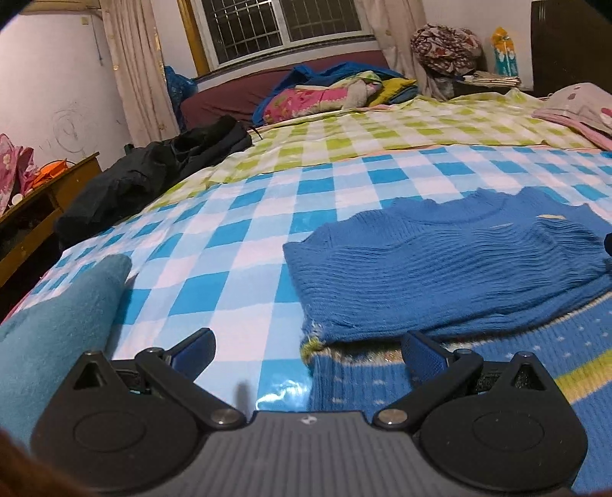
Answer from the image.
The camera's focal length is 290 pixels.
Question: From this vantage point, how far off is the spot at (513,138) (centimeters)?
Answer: Somewhere near 49.6 cm.

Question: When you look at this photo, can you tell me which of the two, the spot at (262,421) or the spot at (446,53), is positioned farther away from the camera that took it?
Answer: My answer is the spot at (446,53).

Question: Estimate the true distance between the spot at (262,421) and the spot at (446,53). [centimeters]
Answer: Approximately 205.9 cm.

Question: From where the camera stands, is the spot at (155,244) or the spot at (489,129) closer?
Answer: Looks like the spot at (155,244).

